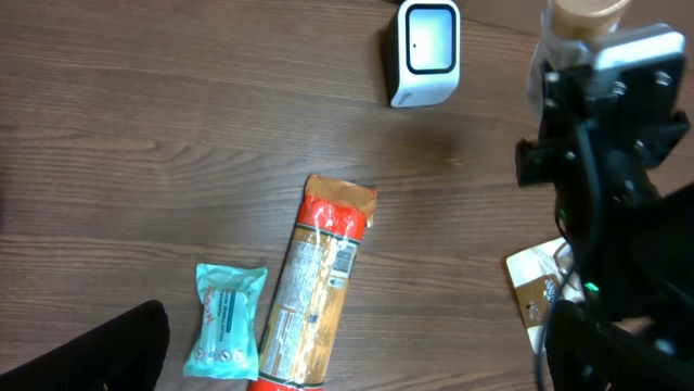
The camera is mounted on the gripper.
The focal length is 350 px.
Tell me the distance from the viewpoint to the surface at x=136, y=48. Depth: 44.0 cm.
Compute the norm of the vector from the surface at x=297, y=57 to the surface at x=136, y=48. I'd say 20.3 cm.
Could you work out the distance between the surface at x=51, y=181 and the surface at x=611, y=365? About 52.1 cm.
Any idea how far the surface at x=317, y=40 is from the surface at x=79, y=127? Close to 31.9 cm.
Looking from the camera, how much further away is the surface at x=317, y=40 than the surface at x=181, y=328? 7.9 cm.
